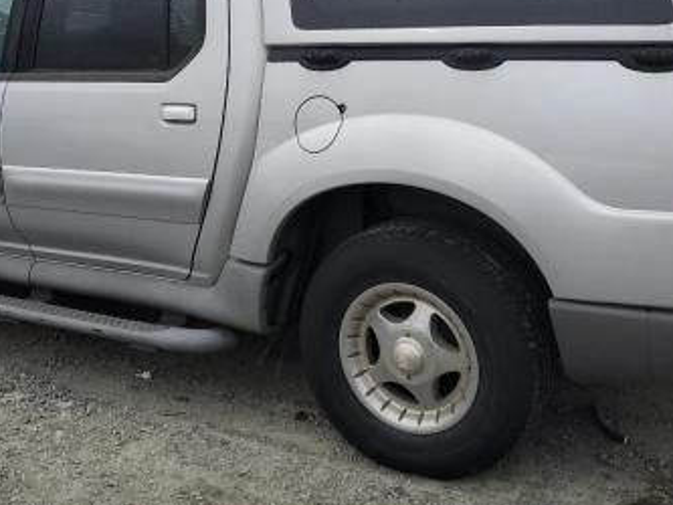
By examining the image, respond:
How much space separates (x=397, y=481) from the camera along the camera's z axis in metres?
3.19

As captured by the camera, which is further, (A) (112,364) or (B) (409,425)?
(A) (112,364)

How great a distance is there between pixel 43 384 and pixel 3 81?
3.93 feet

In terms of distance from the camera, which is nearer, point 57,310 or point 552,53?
point 552,53

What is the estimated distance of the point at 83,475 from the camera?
129 inches

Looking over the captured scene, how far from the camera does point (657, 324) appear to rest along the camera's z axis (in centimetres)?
273

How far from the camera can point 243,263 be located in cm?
332

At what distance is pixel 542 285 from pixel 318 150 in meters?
0.78

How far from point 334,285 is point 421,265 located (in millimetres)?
312

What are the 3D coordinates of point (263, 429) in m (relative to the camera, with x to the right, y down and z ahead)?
(-0.26, 0.62, 3.58)

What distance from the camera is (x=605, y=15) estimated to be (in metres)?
2.66

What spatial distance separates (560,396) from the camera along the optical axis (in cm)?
376

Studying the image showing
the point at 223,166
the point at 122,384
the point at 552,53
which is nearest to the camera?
the point at 552,53

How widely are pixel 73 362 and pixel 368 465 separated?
5.00ft

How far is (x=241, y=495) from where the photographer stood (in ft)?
10.3

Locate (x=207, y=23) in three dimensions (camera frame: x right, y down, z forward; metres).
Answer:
(-0.43, -0.76, 3.28)

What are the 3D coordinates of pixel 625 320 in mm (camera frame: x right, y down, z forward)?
(781, 181, 2753)

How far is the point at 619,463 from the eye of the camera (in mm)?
3317

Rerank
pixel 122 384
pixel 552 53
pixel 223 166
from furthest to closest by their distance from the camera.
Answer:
pixel 122 384, pixel 223 166, pixel 552 53

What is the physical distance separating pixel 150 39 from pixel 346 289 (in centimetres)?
113

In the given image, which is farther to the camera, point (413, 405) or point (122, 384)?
point (122, 384)

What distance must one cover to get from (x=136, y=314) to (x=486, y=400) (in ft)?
5.38

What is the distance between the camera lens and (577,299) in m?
2.79
